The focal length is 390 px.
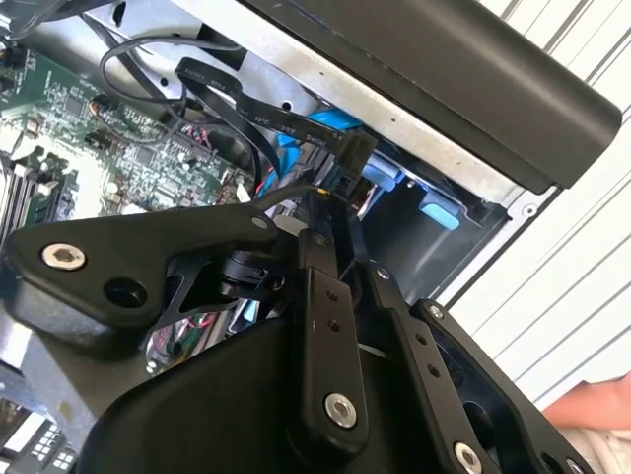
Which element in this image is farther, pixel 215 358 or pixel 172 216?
pixel 172 216

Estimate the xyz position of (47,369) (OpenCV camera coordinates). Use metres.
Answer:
(-0.044, 0.022, 0.064)

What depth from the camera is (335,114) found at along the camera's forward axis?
0.454ft

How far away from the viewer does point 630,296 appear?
343 millimetres

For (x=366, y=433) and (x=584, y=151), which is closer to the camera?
(x=366, y=433)

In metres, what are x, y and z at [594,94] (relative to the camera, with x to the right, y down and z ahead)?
(0.095, -0.048, 0.131)

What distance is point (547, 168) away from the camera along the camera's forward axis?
13.4cm

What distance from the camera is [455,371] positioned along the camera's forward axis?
0.106 metres

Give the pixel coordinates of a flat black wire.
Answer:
(256, 114)

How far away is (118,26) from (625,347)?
1.583 ft

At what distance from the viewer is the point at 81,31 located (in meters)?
0.271

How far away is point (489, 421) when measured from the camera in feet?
0.308

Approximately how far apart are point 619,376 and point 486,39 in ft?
1.752

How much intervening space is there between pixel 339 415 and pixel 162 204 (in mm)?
286

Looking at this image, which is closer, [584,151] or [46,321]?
[46,321]

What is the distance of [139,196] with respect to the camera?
1.025 feet

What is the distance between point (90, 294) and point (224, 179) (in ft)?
0.793

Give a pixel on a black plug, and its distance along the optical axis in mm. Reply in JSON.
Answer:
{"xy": [347, 158], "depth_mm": 124}

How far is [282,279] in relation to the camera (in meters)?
0.113
